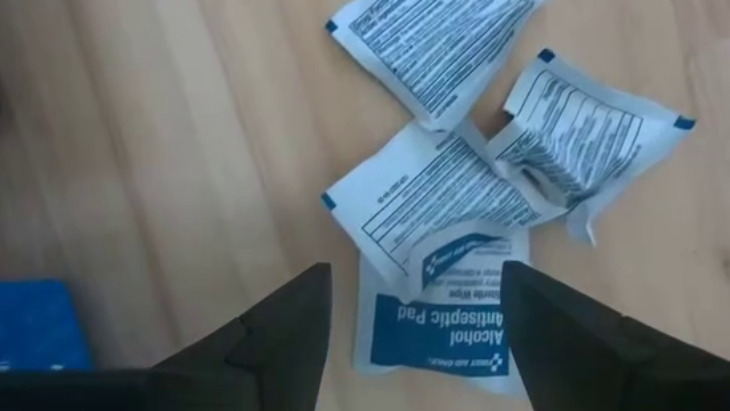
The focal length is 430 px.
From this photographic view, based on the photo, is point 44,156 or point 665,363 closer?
point 665,363

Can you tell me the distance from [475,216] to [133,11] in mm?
107

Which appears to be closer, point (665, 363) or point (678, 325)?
point (665, 363)

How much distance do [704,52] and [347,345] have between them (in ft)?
0.43

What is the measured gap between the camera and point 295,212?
12.1 centimetres

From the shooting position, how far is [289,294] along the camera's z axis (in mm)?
83

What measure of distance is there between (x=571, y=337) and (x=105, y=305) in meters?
0.12

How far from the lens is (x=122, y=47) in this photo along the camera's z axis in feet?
0.39

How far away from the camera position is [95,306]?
0.12 metres

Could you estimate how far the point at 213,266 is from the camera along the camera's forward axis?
4.83 inches

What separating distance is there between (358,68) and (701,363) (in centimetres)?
9.8

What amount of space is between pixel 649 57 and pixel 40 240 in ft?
0.58

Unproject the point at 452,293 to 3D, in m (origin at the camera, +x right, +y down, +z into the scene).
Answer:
(0.024, 0.024, 0.118)

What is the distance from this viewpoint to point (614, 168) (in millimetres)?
116

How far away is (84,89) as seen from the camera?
119 millimetres

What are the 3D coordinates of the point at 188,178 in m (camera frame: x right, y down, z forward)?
(-0.049, -0.007, 0.121)

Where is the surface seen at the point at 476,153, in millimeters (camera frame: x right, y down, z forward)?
(30, -14, 116)

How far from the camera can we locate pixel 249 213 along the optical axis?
12.1cm

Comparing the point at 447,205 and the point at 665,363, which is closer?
the point at 665,363

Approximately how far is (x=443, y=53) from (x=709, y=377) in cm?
9.0

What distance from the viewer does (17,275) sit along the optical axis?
12.3cm
